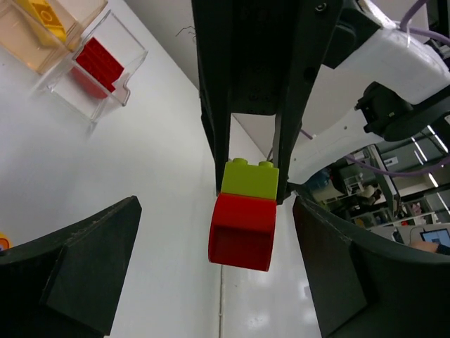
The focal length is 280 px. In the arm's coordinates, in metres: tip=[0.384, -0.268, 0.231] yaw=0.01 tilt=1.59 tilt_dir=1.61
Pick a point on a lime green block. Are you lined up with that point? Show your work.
Lime green block: at (244, 179)
Where the gripper would land if it went straight down: (215, 203)
Offset right in the image ≈ 0.010 m
Offset up in the image ≈ 0.017 m
Image right, in the arm's axes = (cos(yaw), sin(yaw)) = (cos(0.01), sin(0.01)) = (1.000, 0.010)
Image up, in the arm's axes = (-sin(yaw), cos(yaw)) = (-0.010, 1.000)
Move = offset right · image right + offset up · image up = 0.010 · (1.000, 0.010) + 0.017 · (-0.010, 1.000) = (0.010, 0.017) m
New position = tip + move = (0.384, -0.268) + (0.010, 0.017) = (0.394, -0.251) m
Distance to move = √(0.010² + 0.017²) = 0.01972 m
Lined up (within 0.02 m)? 0.01972 < 0.02, so yes
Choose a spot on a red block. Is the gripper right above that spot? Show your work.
Red block: at (242, 223)
Where the gripper would land if it went straight down: (215, 203)
Offset right in the image ≈ 0.005 m
Offset up in the image ≈ -0.014 m
Image right, in the arm's axes = (cos(yaw), sin(yaw)) = (cos(0.01), sin(0.01)) = (1.000, 0.010)
Image up, in the arm's axes = (-sin(yaw), cos(yaw)) = (-0.010, 1.000)
Move = offset right · image right + offset up · image up = 0.005 · (1.000, 0.010) + (-0.014) · (-0.010, 1.000) = (0.005, -0.014) m
New position = tip + move = (0.384, -0.268) + (0.005, -0.014) = (0.389, -0.282) m
Distance to move = √(0.005² + (-0.014)²) = 0.015 m
Lined up (within 0.02 m)? 0.015 < 0.02, so yes
